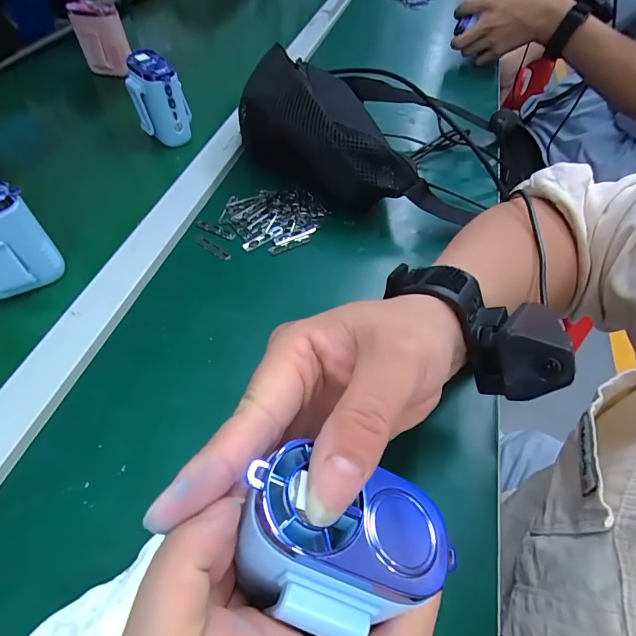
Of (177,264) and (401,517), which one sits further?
(177,264)

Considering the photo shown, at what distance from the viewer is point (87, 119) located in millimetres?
712

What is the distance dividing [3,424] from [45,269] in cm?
12.9

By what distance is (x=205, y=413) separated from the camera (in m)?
0.27

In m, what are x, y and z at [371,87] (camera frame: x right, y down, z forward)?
(0.062, -0.270, 0.461)

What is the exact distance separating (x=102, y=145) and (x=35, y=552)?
74.4 centimetres

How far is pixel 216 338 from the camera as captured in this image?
12.12 inches

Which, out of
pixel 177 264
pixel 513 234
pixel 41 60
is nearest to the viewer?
pixel 513 234

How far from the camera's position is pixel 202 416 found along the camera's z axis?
267mm

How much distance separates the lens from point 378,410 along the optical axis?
0.424 feet

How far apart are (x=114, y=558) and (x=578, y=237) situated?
0.35m

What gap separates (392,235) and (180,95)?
287 mm

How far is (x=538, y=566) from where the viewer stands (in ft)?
0.73

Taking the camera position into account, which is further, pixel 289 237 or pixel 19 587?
pixel 289 237

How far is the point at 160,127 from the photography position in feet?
1.52

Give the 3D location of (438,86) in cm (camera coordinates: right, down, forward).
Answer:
(20.0, -38.3, 65.0)

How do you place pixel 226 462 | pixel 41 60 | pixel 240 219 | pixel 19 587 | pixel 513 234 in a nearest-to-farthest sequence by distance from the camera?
pixel 226 462 → pixel 19 587 → pixel 513 234 → pixel 240 219 → pixel 41 60

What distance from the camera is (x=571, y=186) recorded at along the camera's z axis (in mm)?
273

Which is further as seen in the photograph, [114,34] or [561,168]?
[114,34]

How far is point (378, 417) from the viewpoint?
12.8 cm

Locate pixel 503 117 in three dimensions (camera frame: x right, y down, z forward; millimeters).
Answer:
(217, -236, 461)

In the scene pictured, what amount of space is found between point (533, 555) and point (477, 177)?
1.222 feet

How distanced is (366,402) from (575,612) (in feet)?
0.52
